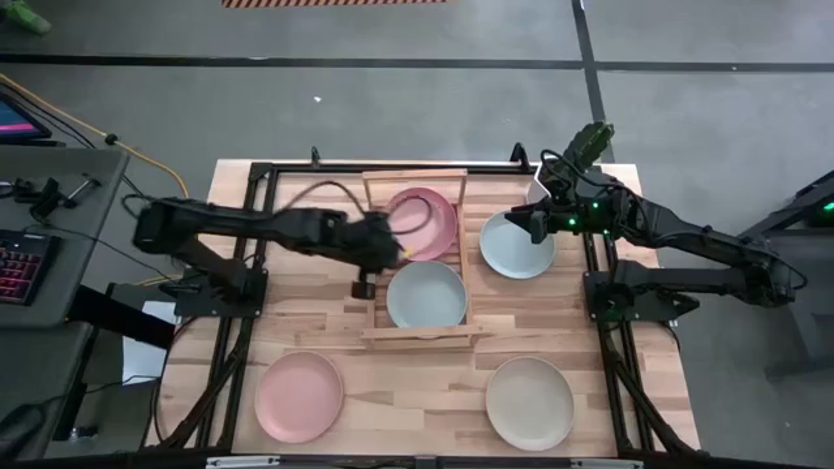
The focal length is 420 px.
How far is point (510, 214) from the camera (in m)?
0.843
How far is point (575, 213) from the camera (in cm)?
77.2
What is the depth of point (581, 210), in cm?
76.9
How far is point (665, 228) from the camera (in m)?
0.703
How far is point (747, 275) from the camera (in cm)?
70.5
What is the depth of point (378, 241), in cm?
71.6
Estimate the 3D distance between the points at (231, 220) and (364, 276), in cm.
27.8
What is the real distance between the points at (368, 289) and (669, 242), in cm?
55.2
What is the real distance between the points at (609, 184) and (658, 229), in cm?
11.7
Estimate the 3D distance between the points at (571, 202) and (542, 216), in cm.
8.0
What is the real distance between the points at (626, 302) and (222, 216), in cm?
84.8
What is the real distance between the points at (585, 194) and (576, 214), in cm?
8.0
